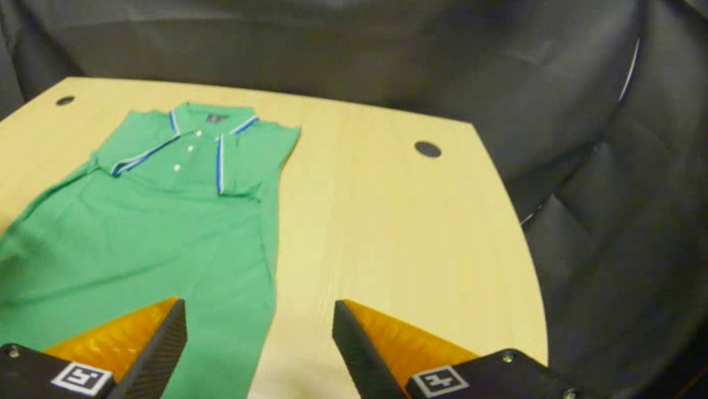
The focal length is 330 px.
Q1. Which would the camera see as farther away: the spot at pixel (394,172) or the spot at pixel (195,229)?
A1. spot at pixel (394,172)

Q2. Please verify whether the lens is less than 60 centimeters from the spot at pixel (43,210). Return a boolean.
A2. True

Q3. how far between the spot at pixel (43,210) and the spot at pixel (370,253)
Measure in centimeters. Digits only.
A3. 46.9

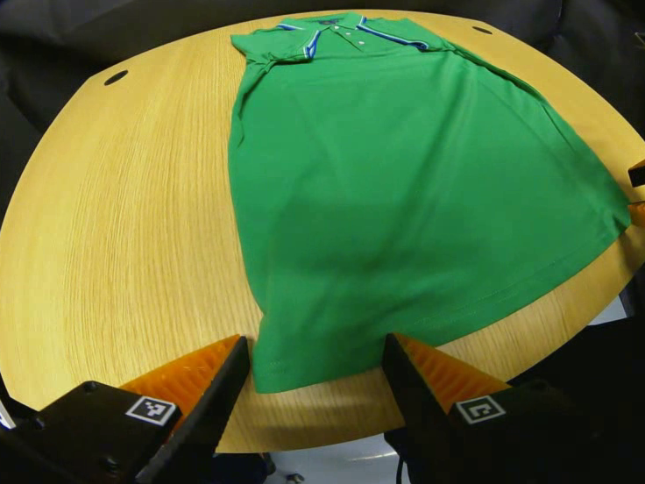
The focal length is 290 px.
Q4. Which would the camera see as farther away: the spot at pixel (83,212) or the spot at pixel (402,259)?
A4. spot at pixel (83,212)

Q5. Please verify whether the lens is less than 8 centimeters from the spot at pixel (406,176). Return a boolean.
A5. False

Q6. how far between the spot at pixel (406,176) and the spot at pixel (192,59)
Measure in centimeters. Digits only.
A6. 39.4

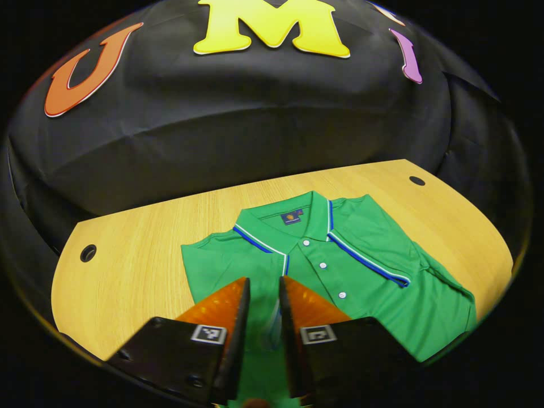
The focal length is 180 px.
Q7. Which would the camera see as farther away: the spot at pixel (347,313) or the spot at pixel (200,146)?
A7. spot at pixel (200,146)

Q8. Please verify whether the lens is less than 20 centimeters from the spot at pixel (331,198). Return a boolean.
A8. False

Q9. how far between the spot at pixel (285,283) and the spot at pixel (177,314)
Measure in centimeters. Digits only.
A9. 13.4

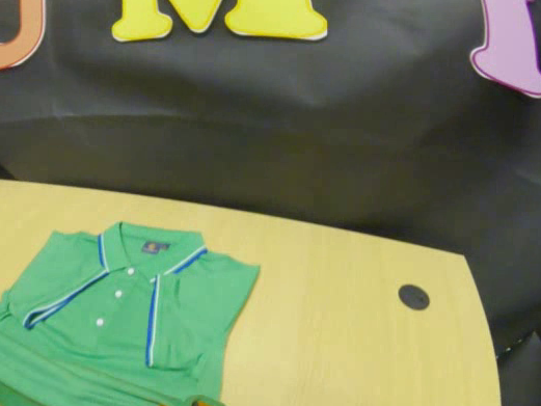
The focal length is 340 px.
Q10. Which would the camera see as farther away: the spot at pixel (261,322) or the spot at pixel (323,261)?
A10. spot at pixel (323,261)

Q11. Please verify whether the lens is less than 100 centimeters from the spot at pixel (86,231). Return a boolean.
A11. True

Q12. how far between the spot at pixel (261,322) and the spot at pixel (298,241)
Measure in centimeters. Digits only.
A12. 20.0

